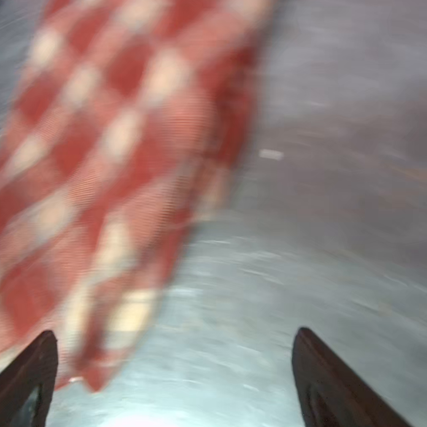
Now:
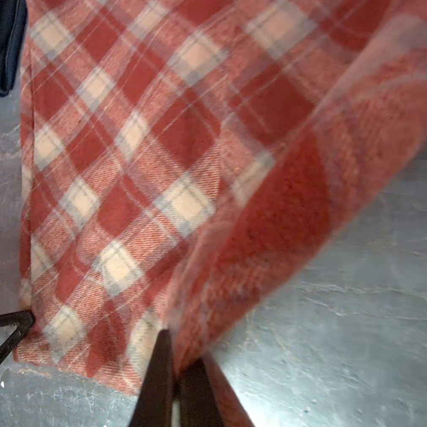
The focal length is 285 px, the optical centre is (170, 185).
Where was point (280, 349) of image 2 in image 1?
[224, 323]
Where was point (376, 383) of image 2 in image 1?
hidden
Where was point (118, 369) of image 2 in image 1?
hidden
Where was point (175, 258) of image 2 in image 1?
hidden
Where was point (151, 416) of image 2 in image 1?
on the gripper
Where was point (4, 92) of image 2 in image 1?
out of view
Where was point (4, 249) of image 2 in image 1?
out of view
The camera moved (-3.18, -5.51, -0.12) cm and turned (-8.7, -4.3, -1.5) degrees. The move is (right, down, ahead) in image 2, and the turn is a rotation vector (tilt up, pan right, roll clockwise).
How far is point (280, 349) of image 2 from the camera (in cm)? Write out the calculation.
Same point in image 1: (224, 323)
Lens distortion: small, but non-square pixels can throw off triangulation
Depth: about 22.1 cm
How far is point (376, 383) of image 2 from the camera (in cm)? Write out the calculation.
Same point in image 1: hidden, so can't triangulate
Depth: about 19.4 cm
